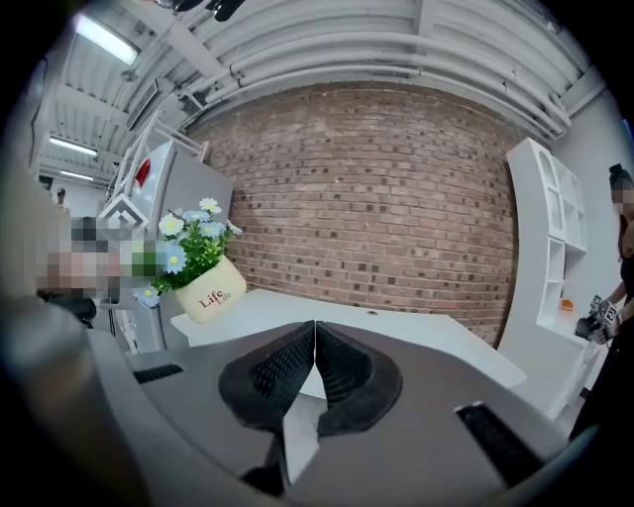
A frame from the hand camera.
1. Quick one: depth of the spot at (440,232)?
728 millimeters
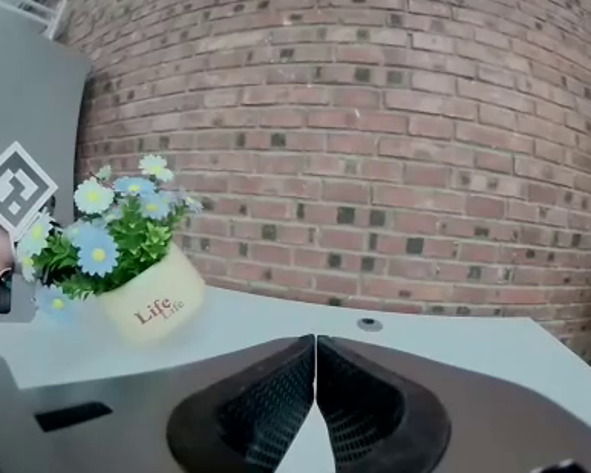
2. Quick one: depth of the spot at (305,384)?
97 millimeters
